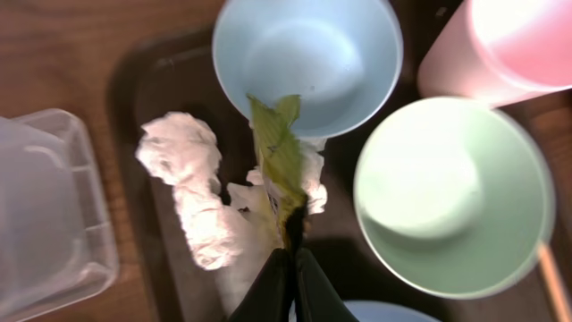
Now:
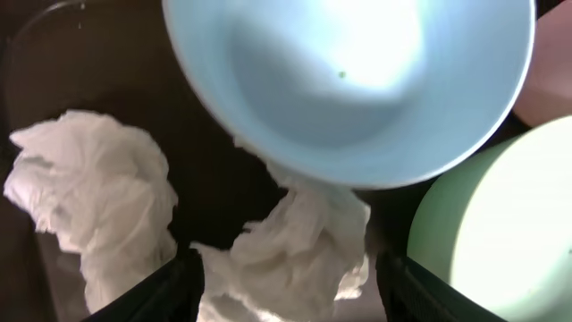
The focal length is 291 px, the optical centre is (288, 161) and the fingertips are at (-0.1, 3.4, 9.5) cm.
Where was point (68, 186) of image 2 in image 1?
[169, 150]
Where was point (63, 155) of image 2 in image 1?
[166, 135]
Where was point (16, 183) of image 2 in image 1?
[142, 152]
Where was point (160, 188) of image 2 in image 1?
[212, 149]
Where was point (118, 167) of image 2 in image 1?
[192, 139]
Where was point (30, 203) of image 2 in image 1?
[149, 161]
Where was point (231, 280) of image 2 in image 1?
[250, 198]
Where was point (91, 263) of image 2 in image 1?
[180, 187]
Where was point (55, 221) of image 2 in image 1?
[162, 168]
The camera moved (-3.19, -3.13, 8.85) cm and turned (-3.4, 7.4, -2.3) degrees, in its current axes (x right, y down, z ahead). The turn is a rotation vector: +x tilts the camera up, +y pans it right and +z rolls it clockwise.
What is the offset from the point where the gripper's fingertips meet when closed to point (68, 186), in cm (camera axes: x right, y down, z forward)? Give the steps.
In image 1: (169, 150)
Lens distortion: small
Without the rotation = (169, 150) rotated by (3.4, -7.4, 2.3) degrees = (123, 125)
Disparity in y = 125 - 186 = -61 px
Pixels from centre = 125 - 161 = -36 px
Depth = (focal length × move down - pixels from centre × move ahead) / disparity = (291 × (-3.13) - (-36) × 8.85) / (-61) = (-910.83 - (-318.6)) / (-61) = -592.23 / (-61) = 9.7 cm
Right of the camera = (x - centre x) × depth / focal length = (68 - 288) × 9.7 / 291 = -7.3 cm
Down from the camera = (y - centre y) × depth / focal length = (186 - 161) × 9.7 / 291 = 0.8 cm
From the fingertips = (right, down, depth) - fingertips = (-7.3, 0.8, 9.7) - (-0.1, 3.4, 9.5) = (-7.2, -2.6, 0.2) cm
Is that point where the fingertips would close? no
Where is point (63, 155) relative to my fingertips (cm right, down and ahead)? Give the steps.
In image 1: (166, 135)
Lens distortion: small
Without the rotation = (166, 135) rotated by (3.4, -7.4, 2.3) degrees = (119, 109)
Disparity in x = 119 - 63 = 56 px
Pixels from centre = 119 - 288 = -169 px
Depth = (focal length × move right - pixels from centre × move ahead) / disparity = (291 × (-3.19) - (-169) × 8.85) / 56 = (-928.29 - (-1495.65)) / 56 = 567.36 / 56 = 10.1 cm
Right of the camera = (x - centre x) × depth / focal length = (63 - 288) × 10.1 / 291 = -7.8 cm
Down from the camera = (y - centre y) × depth / focal length = (155 - 161) × 10.1 / 291 = -0.2 cm
From the fingertips = (right, down, depth) - fingertips = (-7.8, -0.2, 10.1) - (-0.1, 3.4, 9.5) = (-7.7, -3.6, 0.6) cm
Is that point where the fingertips would close? no
